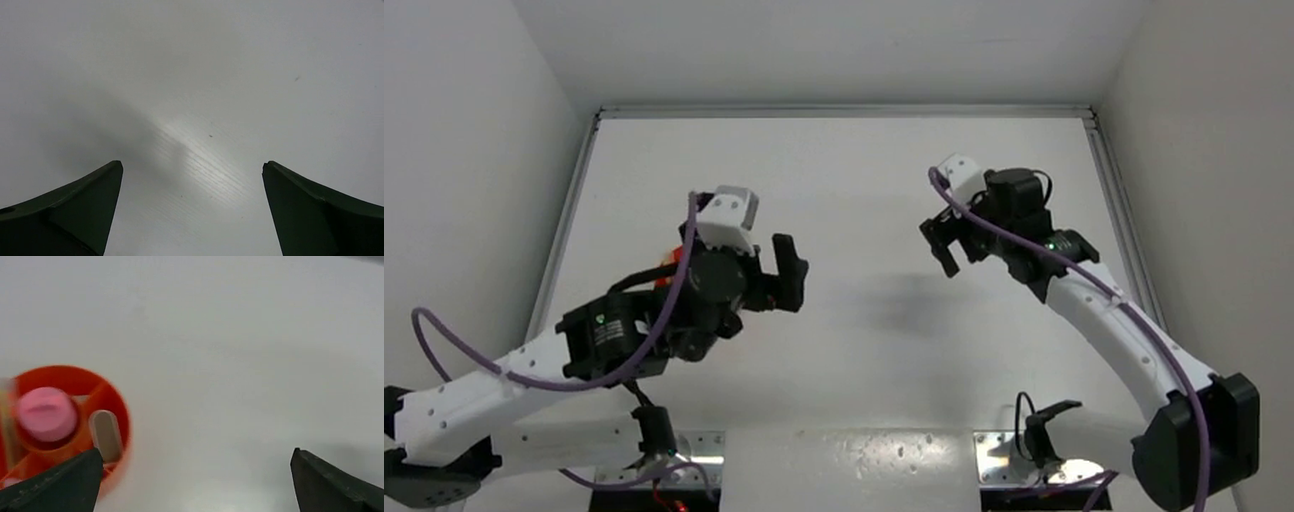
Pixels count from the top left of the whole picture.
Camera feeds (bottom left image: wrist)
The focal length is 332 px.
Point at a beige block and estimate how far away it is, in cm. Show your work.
Position in the image: (107, 434)
Endpoints: (99, 409), (112, 462)
Size in the image = √((112 − 99)² + (462 − 409)²) = 55 px
Physical size ≈ 6.3 cm
Depth = focal length × physical size ÷ size in the image = 332 × 6.3 ÷ 55 = 38.0 cm
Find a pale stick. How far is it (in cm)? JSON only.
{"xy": [6, 420], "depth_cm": 34.1}
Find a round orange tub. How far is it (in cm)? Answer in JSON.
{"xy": [116, 409], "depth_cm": 39.1}
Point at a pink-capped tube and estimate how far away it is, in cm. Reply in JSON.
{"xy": [46, 413], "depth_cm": 30.1}
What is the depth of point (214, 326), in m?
0.543
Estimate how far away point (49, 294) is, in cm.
50.7
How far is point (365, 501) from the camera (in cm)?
8.6
